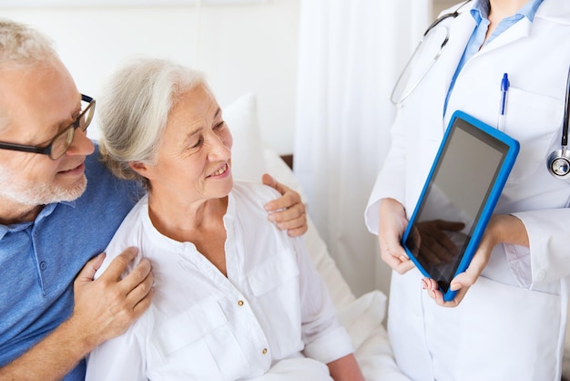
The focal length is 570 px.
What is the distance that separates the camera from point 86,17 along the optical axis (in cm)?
175

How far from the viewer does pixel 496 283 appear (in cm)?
112

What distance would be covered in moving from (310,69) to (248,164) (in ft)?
1.43

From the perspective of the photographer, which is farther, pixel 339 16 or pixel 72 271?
pixel 339 16

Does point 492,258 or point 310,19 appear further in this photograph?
point 310,19

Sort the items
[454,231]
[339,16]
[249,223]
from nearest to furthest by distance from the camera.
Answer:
[454,231] → [249,223] → [339,16]

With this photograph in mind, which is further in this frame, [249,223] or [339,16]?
[339,16]

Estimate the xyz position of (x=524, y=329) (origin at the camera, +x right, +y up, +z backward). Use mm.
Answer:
(459, -267, -1097)

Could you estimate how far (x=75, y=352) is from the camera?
1131 millimetres

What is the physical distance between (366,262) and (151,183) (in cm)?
105

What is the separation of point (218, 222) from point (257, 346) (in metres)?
0.30

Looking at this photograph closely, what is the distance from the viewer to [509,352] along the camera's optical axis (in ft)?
3.66

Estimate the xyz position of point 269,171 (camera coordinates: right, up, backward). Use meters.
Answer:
(-0.05, 0.06, -1.89)

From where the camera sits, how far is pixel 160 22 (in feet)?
5.95

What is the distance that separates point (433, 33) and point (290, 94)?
2.58 feet

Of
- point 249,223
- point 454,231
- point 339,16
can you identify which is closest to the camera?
point 454,231

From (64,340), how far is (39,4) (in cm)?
104

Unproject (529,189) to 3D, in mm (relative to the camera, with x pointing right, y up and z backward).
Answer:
(461, 3, -1078)

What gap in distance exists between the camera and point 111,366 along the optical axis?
3.78ft

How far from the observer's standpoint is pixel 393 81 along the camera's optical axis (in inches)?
71.0

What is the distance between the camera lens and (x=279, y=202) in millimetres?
1359

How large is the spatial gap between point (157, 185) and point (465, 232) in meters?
0.66

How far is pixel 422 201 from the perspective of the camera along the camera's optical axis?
1201mm
